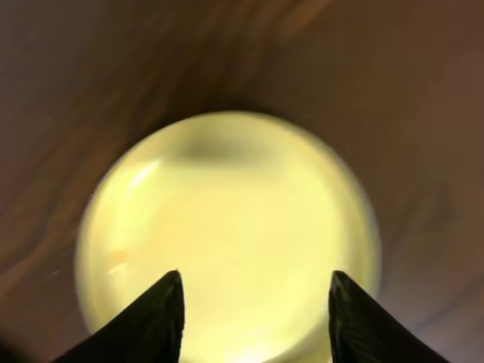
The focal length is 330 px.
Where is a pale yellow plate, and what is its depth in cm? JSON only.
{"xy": [229, 202], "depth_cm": 24.0}
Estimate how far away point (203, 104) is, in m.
0.252
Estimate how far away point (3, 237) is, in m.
0.248
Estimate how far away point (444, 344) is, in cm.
22.5
